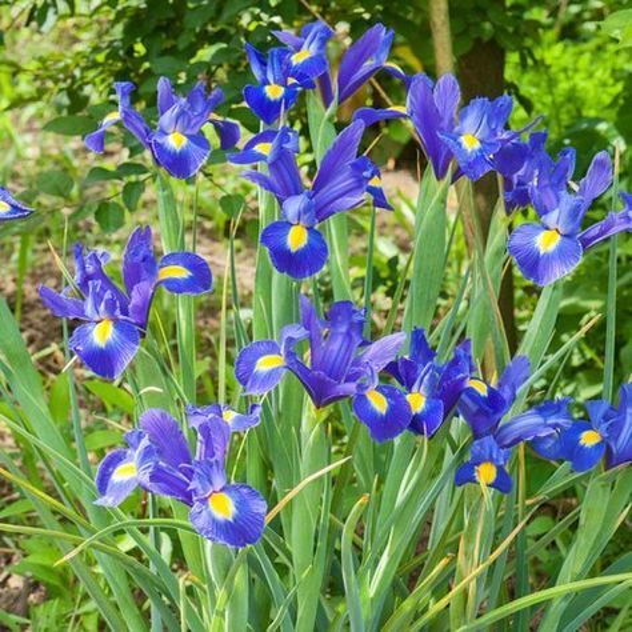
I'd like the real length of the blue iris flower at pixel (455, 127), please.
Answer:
0.092 m, roughly.
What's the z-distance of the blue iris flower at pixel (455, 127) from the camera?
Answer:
It's roughly 1.031 m from the lens.
